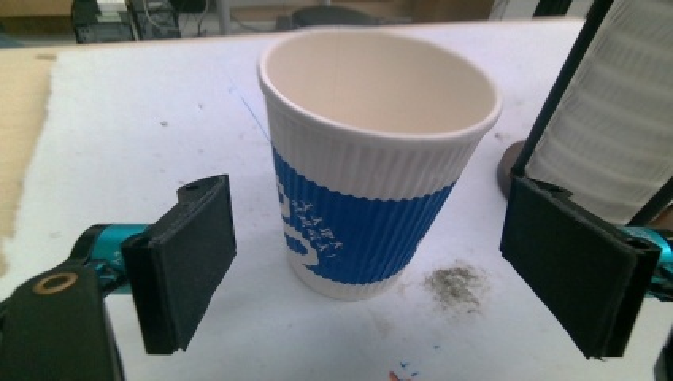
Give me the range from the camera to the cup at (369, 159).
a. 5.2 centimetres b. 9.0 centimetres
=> b
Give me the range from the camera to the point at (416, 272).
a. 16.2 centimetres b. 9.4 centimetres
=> a
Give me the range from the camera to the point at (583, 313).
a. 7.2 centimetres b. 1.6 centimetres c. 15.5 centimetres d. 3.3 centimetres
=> a
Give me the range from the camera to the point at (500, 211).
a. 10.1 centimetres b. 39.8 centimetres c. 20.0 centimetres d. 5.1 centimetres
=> c
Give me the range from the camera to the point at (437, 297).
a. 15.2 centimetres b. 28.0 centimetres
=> a
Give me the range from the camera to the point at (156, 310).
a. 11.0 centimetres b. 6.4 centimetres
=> b
